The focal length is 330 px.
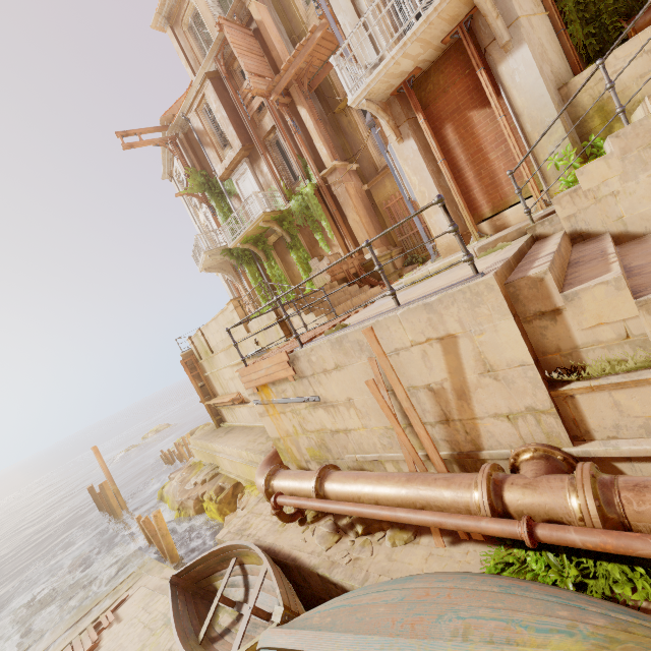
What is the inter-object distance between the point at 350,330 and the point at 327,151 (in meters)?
12.4

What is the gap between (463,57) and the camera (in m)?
7.46

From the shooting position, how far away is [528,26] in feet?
21.1

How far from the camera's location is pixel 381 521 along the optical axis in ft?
17.9

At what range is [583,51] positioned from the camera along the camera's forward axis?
6949 millimetres

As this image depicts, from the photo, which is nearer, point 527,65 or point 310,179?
point 527,65

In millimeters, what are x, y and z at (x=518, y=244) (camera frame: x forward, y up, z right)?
(4887, 1214, 2894)

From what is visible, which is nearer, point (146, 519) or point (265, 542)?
point (265, 542)

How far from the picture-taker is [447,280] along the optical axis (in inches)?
197

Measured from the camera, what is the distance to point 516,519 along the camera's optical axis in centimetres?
332

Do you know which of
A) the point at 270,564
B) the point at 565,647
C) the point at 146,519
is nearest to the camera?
the point at 565,647

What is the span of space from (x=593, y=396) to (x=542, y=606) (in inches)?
75.9

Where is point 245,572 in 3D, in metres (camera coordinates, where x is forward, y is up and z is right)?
(7.04, -5.34, -1.73)

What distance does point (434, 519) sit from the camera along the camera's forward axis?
12.0 feet

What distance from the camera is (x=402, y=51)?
690 cm

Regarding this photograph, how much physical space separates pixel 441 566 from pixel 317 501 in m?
1.88

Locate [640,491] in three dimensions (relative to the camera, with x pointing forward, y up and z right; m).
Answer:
(2.72, -1.39, 2.63)

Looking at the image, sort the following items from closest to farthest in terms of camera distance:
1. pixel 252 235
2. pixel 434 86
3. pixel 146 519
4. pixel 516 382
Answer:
pixel 516 382, pixel 434 86, pixel 146 519, pixel 252 235

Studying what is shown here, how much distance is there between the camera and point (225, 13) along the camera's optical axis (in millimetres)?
15719

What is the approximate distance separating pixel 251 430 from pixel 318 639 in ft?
42.6

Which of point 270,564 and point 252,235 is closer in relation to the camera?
point 270,564

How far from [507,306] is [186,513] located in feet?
61.7

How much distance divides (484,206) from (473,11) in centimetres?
392
